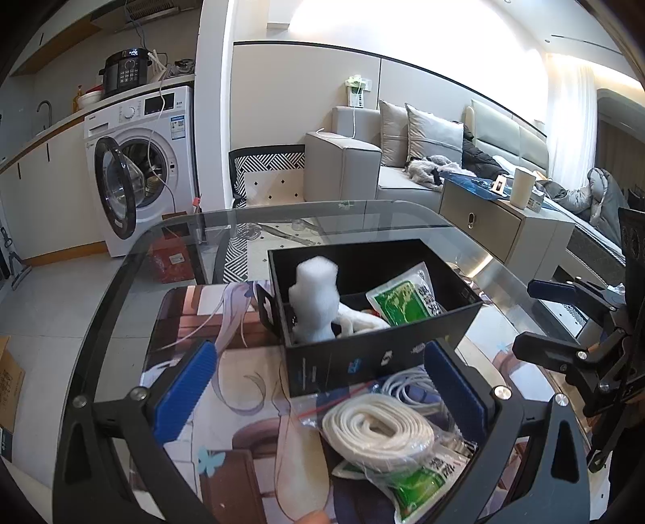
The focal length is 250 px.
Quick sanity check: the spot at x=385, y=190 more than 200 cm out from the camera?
no
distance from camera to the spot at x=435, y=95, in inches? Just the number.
59.4
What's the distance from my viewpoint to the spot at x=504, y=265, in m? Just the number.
0.683
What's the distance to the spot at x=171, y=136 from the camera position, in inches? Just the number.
33.4
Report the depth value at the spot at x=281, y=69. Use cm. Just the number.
122.0
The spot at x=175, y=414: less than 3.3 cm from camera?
no
